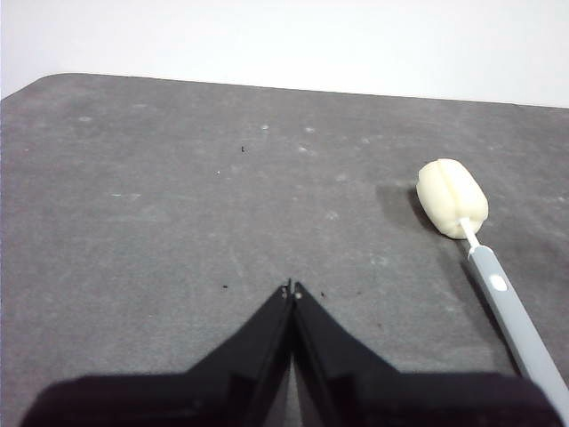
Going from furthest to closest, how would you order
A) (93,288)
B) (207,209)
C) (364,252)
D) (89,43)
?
1. (89,43)
2. (207,209)
3. (364,252)
4. (93,288)

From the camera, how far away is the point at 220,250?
33.4 cm

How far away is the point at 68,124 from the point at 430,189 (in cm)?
44.7

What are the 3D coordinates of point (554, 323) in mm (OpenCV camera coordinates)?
(192, 80, 295)

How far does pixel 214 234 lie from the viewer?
35.2cm

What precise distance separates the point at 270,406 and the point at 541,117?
0.792 m

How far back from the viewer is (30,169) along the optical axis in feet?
1.370

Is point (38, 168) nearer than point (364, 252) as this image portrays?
No

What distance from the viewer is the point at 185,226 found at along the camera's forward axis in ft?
1.175

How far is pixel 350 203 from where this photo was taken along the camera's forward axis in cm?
41.6

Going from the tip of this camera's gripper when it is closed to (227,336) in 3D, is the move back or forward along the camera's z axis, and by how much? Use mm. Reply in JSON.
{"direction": "forward", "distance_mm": 128}

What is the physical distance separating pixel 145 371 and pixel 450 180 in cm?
29.4

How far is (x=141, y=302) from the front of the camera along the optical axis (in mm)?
280

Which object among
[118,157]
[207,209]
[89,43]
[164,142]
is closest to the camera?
[207,209]

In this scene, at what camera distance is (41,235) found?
1.083 ft

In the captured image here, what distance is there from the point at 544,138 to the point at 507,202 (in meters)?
0.262

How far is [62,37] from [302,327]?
758 mm

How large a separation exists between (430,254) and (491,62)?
53.4cm

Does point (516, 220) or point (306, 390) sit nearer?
point (306, 390)

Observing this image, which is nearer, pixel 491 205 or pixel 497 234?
pixel 497 234

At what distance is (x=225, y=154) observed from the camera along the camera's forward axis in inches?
19.15

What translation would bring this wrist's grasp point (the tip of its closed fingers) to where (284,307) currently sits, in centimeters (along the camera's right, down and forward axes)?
(-0.2, -0.1, -2.2)

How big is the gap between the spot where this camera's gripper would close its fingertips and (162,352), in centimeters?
15.0

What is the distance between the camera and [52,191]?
38.5cm

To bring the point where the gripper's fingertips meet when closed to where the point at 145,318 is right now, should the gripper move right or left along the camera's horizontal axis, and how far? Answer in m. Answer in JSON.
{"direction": "left", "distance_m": 0.096}

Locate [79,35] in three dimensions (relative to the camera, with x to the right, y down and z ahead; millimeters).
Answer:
(-350, -296, 670)

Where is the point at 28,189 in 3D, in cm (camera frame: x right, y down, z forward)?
(-24.9, -2.3, 38.5)
